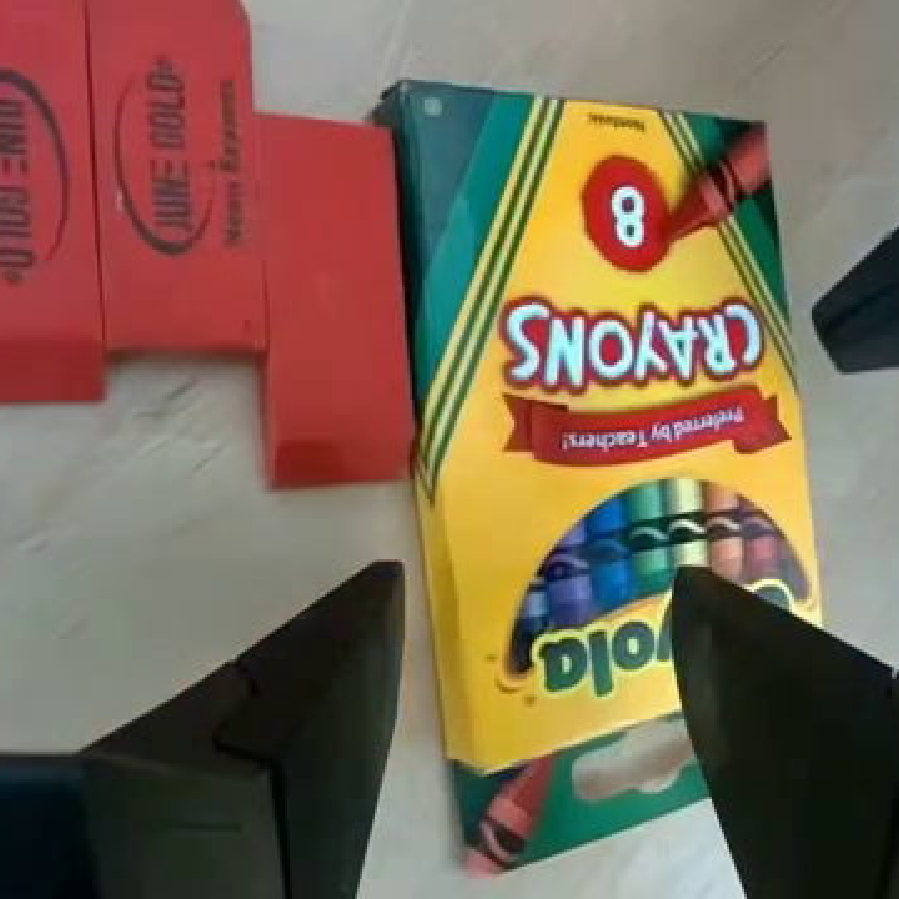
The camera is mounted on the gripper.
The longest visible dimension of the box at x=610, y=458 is 0.110 m.
